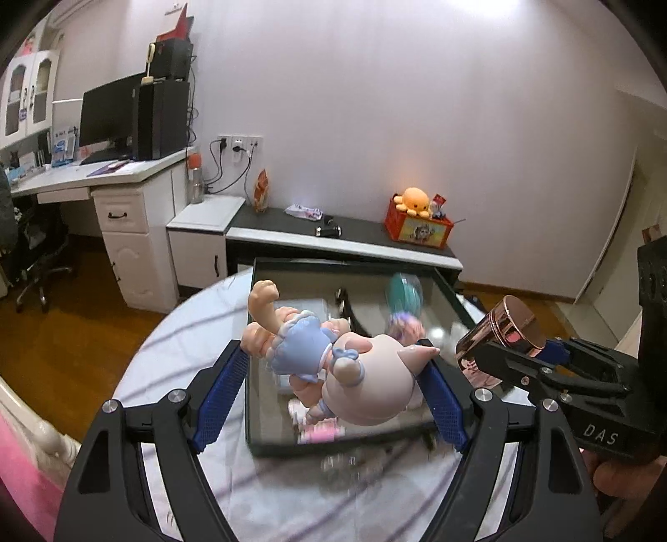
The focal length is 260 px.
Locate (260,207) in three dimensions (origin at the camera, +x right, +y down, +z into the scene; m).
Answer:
(-0.345, -0.349, 1.270)

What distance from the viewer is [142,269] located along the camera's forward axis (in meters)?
0.950

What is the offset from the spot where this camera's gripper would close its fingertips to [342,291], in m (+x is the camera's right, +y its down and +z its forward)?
(0.022, -0.011, 0.238)

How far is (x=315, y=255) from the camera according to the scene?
3.717 feet

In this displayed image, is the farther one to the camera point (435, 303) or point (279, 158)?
point (279, 158)

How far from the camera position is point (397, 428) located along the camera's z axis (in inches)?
6.75

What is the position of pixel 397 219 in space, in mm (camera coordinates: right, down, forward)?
(354, -277, 1237)

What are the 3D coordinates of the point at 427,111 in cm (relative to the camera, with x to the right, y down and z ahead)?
(52.8, -85.3, 107.5)

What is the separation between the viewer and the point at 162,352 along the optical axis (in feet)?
0.787

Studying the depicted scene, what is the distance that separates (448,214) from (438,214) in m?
0.183

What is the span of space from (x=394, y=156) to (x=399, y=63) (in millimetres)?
528

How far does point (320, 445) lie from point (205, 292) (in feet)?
0.856

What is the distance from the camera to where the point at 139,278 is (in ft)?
3.211

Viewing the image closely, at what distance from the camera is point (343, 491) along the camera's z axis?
0.164 m

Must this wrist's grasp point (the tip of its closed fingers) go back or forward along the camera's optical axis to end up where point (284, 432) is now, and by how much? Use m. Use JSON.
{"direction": "forward", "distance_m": 0.073}

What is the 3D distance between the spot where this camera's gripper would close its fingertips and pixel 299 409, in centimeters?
11.4

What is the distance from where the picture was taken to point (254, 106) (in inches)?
41.02

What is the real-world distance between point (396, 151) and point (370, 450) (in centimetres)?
134.5

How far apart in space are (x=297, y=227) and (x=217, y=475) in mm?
1125

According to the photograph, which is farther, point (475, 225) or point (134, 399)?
point (475, 225)

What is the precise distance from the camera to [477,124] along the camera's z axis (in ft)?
3.573

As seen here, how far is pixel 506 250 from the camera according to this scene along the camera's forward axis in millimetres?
1593

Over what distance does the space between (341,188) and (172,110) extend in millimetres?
969

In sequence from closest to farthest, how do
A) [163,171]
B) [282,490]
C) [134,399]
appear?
[282,490]
[134,399]
[163,171]

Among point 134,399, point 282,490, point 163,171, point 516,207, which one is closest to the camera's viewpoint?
point 282,490

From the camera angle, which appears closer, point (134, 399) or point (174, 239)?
point (134, 399)

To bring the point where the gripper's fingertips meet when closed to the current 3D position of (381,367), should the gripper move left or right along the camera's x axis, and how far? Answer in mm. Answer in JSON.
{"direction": "right", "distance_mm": 20}
